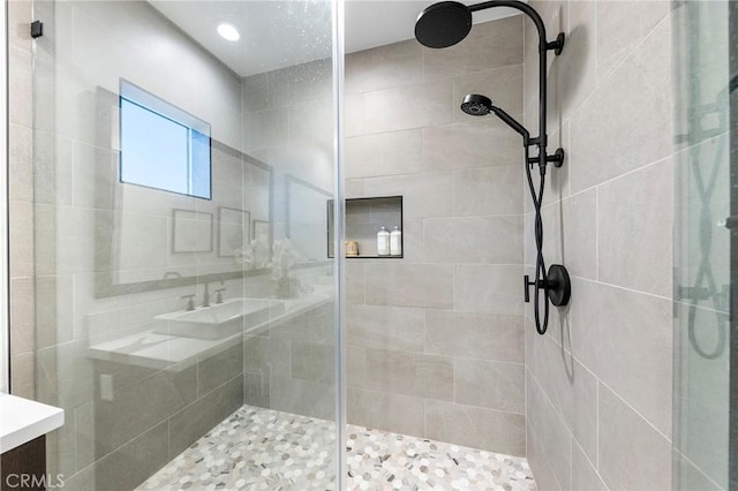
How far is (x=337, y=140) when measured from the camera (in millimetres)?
1039

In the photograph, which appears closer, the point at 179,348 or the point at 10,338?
the point at 10,338

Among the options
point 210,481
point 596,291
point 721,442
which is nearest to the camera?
point 721,442

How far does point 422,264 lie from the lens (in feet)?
5.25

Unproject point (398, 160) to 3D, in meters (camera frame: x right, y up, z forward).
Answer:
(0.17, 0.48, 1.63)

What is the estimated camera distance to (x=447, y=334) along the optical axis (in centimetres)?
156

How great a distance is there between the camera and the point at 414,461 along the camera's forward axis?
143cm

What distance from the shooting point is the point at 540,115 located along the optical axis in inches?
41.8

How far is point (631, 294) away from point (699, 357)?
0.26 meters

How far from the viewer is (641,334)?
0.58 m

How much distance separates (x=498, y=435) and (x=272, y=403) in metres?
1.17

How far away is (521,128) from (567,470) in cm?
122

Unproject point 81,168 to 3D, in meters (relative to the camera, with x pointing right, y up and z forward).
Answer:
(-0.95, 0.25, 0.95)

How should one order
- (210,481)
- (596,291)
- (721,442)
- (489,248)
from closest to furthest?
(721,442), (596,291), (210,481), (489,248)

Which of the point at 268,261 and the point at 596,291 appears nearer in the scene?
the point at 596,291

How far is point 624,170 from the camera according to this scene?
25.2 inches

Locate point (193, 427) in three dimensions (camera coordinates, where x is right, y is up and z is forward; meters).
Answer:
(-0.68, -0.70, 1.11)

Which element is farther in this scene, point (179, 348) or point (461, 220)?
point (461, 220)

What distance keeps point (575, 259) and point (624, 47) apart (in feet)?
1.80

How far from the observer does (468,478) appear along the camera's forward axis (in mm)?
1326

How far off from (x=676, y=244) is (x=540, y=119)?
2.55 feet

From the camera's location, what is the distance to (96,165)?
97cm

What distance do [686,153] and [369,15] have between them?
1533 millimetres
